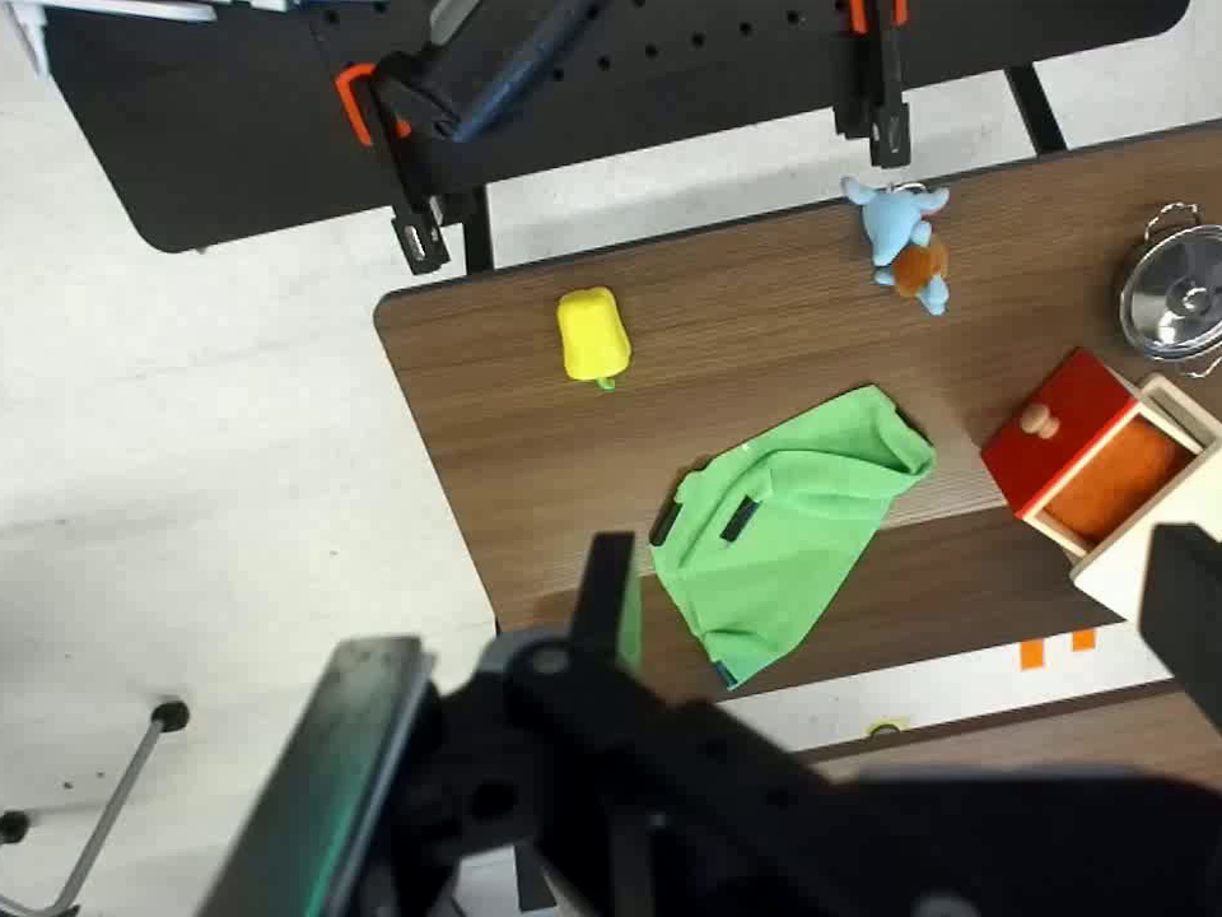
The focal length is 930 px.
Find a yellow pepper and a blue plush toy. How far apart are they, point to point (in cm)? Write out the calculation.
Yellow pepper: pixel (593, 335), depth ≈ 64.4 cm
Blue plush toy: pixel (895, 229), depth ≈ 61.3 cm
Difference in the image plane ≈ 21.3 cm
Depth difference = 64.4 − 61.3 = 3.1 cm
Straight-line distance = √(difference in the image plane² + depth difference²) = √(21.3² + 3.1²) = 21.5 cm
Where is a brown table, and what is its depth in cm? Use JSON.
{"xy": [738, 307], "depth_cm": 67.4}
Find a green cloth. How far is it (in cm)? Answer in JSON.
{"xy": [788, 522], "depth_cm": 77.7}
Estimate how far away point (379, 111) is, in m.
0.55
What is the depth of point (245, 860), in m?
0.08
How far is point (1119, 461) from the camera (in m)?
0.69
